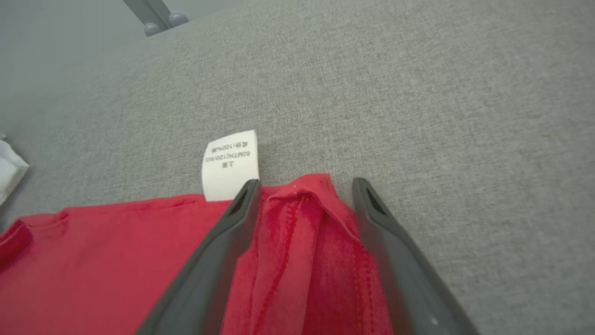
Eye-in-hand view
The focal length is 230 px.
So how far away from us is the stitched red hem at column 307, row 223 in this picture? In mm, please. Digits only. 103
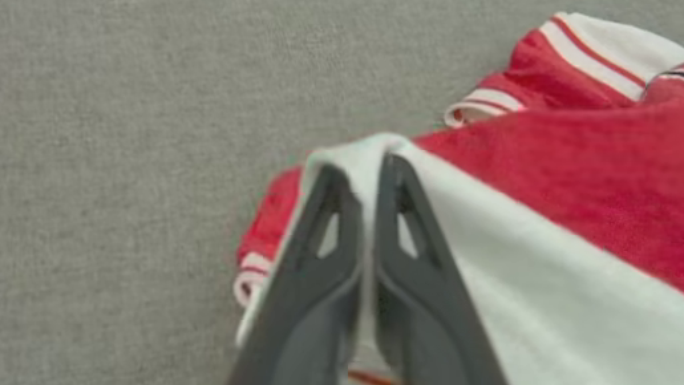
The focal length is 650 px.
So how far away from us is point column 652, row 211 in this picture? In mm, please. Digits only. 189
